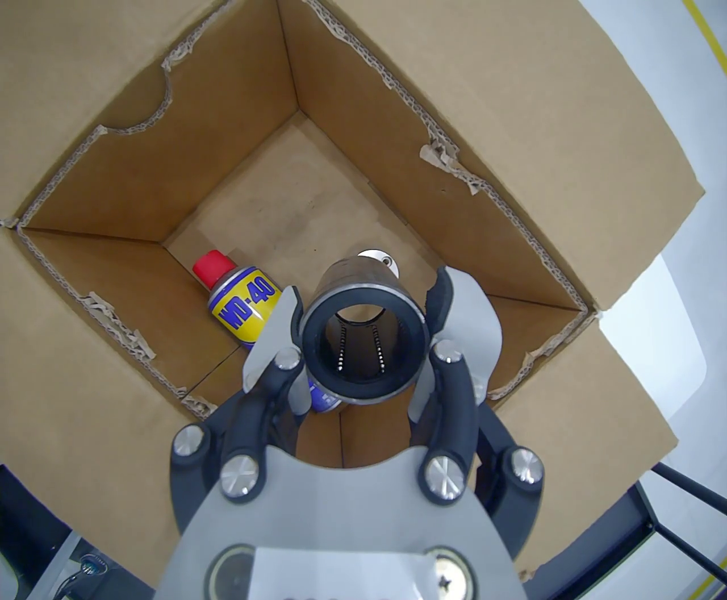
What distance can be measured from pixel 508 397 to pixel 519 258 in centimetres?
9.7

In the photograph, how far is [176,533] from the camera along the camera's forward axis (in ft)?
0.549

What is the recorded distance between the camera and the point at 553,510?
177mm

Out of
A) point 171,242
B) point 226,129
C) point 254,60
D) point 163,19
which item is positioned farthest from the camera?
point 171,242

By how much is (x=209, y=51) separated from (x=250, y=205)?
15.3 centimetres

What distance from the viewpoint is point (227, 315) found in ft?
0.826

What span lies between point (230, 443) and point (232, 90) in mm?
247

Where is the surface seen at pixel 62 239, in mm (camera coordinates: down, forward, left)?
(-36, 182, 203)

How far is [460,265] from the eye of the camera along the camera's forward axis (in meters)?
0.286

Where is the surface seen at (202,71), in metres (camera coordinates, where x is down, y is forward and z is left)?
(-0.146, 0.173, 0.098)

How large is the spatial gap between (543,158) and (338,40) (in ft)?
0.472

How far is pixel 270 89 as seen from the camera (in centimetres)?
23.6

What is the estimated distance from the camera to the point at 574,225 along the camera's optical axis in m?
0.163

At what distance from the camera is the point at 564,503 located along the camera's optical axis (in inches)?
6.94

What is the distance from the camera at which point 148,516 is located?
0.164 metres

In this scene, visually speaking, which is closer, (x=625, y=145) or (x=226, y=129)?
(x=625, y=145)

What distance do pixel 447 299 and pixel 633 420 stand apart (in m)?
0.206

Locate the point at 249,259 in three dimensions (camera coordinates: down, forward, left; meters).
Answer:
(-0.034, 0.309, 0.115)

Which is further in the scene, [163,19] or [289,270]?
[289,270]

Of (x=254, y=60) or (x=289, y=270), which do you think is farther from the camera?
(x=289, y=270)

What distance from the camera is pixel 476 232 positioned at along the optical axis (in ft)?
0.690

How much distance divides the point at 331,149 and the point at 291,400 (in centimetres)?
29.1

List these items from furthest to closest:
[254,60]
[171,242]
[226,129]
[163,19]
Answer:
[171,242]
[226,129]
[254,60]
[163,19]
